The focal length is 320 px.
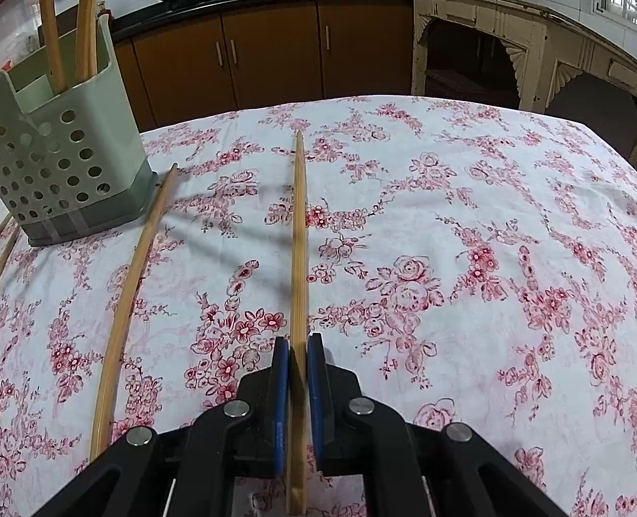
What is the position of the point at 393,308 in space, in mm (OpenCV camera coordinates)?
(36, 23, 145)

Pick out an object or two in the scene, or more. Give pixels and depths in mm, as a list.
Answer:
- holder (59,161): 146 mm
- chopstick (299,242): 174 mm

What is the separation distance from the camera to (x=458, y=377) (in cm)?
12.0

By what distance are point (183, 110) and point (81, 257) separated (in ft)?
4.248

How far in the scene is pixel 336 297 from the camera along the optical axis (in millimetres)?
150

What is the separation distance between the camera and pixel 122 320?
14.2 centimetres

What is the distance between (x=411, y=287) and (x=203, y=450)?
0.399 ft

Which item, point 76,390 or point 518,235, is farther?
point 518,235

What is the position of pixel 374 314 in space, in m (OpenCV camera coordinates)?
(0.026, 0.026, 0.143)

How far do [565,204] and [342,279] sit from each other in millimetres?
211

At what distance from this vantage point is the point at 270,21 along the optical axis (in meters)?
0.991

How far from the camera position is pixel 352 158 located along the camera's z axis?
0.776 ft

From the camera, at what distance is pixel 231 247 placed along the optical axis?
0.176 meters

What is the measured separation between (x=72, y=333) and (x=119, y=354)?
4.1 cm

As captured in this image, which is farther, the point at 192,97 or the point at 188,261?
the point at 192,97

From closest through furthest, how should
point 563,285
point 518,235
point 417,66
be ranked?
1. point 563,285
2. point 518,235
3. point 417,66

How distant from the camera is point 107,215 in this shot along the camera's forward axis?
188 millimetres

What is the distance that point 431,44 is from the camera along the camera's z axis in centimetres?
108.1
